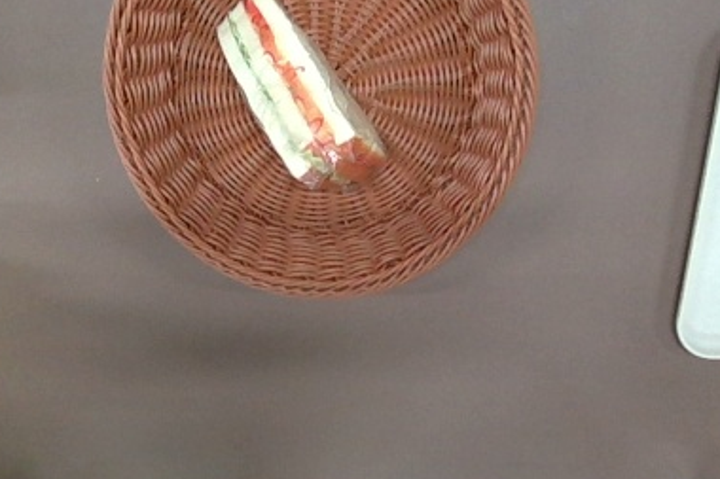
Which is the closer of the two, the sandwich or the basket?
sandwich

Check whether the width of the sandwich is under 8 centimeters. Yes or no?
Yes.

